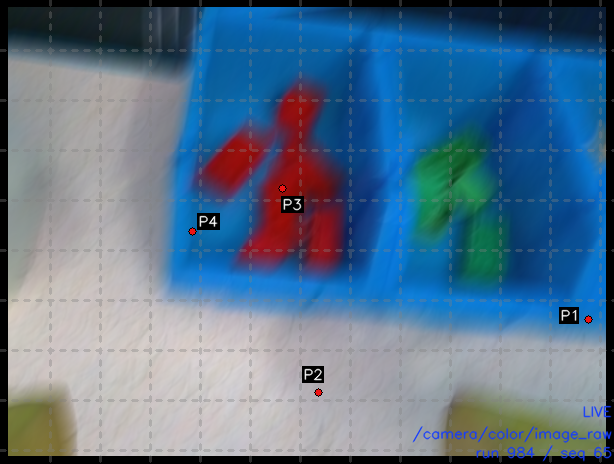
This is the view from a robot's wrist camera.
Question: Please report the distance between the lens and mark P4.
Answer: Somewhere near 465 mm.

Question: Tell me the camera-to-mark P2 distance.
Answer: About 418 mm.

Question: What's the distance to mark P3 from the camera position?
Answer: 481 mm.

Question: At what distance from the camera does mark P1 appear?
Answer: The camera is 432 mm from mark P1.

